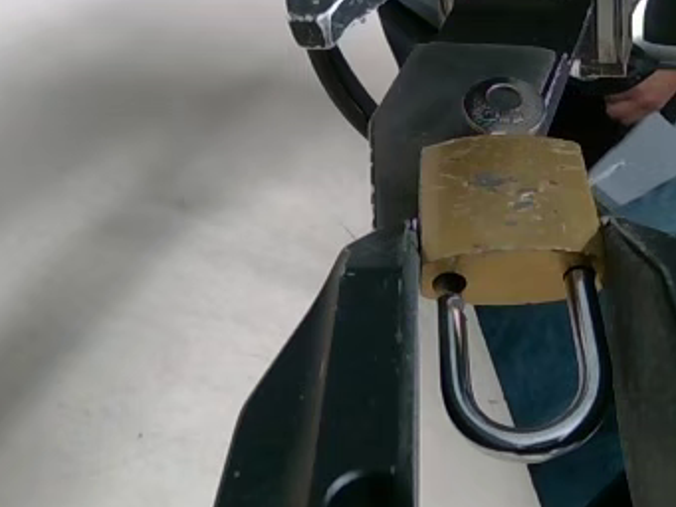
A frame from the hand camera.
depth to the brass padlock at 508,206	9.7 centimetres
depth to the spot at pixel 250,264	28.7 centimetres
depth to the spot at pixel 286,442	6.6 centimetres
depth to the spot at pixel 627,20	14.6 centimetres
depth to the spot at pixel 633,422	8.1 centimetres
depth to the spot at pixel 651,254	8.1 centimetres
